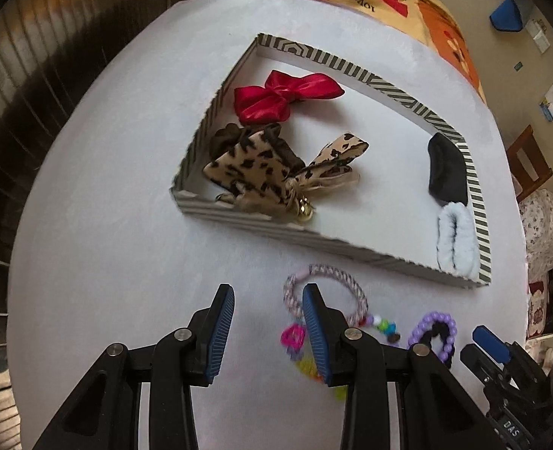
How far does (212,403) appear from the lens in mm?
122

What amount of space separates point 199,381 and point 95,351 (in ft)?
0.394

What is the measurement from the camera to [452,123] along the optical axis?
31.4 cm

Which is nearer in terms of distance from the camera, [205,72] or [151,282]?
[151,282]

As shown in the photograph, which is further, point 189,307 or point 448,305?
point 448,305

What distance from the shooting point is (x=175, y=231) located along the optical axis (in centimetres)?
15.2

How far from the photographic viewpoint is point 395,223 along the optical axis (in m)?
0.203

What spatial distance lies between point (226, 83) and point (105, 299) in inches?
7.62

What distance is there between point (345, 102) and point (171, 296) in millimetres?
265

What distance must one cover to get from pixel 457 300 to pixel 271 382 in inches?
9.03

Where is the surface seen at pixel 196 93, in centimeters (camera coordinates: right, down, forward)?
(-7.8, -13.1, 19.3)

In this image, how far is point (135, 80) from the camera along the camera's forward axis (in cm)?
18.1

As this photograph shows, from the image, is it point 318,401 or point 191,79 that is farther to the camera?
point 191,79

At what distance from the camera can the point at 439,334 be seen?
0.581 ft

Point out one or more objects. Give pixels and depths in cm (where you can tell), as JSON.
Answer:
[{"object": "red bow", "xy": [284, 96], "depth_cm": 18.8}, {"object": "pale blue scrunchie", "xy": [455, 240], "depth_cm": 18.7}, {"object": "white table", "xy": [117, 241], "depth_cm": 13.8}, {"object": "purple bead bracelet", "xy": [432, 316]}, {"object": "leopard-print bow", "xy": [269, 165], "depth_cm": 12.0}, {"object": "braided band", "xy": [344, 283]}]

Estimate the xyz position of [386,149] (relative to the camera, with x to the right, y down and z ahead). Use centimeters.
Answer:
(12.4, -8.5, 23.1)

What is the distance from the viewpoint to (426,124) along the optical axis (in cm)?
26.4

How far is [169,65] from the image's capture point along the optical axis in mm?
198
